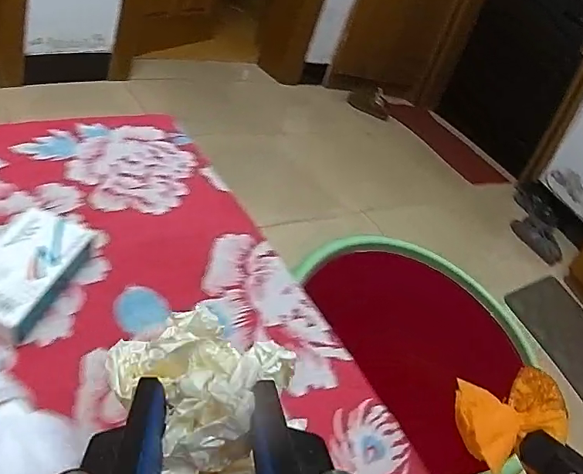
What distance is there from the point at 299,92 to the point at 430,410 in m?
2.000

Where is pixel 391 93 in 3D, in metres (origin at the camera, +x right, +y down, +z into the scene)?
(0.627, -0.863, 2.758)

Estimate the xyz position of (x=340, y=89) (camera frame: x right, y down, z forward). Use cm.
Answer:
(29.1, -81.5, 254.5)

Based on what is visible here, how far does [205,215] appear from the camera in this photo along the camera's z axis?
1.171 feet

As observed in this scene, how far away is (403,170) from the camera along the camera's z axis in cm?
196.5

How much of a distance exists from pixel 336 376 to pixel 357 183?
149.2 centimetres

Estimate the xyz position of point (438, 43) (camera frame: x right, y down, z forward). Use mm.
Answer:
(920, -1164, 2624)

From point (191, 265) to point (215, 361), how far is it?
200 millimetres

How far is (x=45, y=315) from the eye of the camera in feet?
0.780

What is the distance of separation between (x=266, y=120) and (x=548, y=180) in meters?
1.509

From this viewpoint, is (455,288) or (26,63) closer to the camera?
(455,288)

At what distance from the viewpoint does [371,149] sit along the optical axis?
200.9 cm

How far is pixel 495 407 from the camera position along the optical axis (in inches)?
8.50

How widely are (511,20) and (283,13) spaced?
134.4 centimetres

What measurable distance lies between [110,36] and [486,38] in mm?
2110

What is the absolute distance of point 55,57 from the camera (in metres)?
1.552

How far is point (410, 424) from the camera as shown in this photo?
1.693 feet

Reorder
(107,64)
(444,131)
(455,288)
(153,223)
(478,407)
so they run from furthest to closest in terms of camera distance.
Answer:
1. (444,131)
2. (107,64)
3. (455,288)
4. (153,223)
5. (478,407)

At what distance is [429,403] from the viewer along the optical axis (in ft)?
1.612

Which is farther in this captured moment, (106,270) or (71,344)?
(106,270)

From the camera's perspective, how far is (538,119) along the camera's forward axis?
2.336 metres

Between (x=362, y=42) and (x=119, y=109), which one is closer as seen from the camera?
(x=119, y=109)

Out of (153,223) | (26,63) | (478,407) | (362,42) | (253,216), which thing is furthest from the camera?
(362,42)
